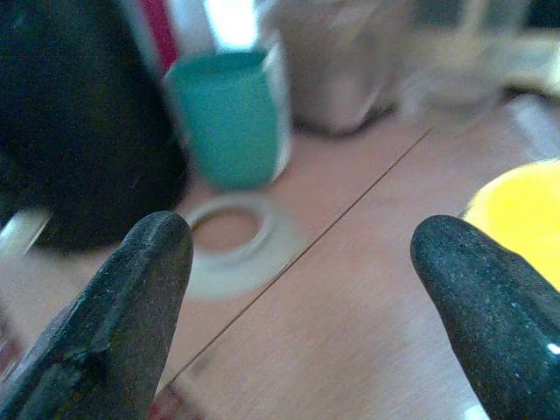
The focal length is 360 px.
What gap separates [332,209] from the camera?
26.3cm

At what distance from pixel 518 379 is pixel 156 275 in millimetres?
70

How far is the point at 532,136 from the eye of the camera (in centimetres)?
30.1

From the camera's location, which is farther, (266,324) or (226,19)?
(226,19)

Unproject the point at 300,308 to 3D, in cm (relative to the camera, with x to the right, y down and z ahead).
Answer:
(1.0, 5.7, 20.2)

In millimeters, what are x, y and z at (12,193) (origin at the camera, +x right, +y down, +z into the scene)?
(-169, -10, 217)

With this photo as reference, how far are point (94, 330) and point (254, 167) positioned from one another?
8.31 inches

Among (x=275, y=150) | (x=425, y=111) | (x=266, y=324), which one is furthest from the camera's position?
(x=425, y=111)

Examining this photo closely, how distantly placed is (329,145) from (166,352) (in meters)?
0.27

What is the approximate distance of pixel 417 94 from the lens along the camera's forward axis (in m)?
0.33

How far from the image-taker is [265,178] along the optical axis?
0.895 feet

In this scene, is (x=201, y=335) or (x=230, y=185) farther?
(x=230, y=185)

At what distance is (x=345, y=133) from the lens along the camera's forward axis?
1.113 feet

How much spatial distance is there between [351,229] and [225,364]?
12.0 cm

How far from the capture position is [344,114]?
1.005ft

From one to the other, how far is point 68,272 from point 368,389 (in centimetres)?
20.9

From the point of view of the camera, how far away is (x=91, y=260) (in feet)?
0.82

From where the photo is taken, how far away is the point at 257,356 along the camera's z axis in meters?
0.18

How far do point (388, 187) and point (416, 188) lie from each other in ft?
0.07

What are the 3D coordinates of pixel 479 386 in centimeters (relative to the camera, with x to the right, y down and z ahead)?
(4.0, 3.6, 7.1)

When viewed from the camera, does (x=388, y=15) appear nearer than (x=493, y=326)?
No

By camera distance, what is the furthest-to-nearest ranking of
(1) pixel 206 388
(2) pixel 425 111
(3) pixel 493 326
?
(2) pixel 425 111 → (1) pixel 206 388 → (3) pixel 493 326

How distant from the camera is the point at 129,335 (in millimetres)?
62
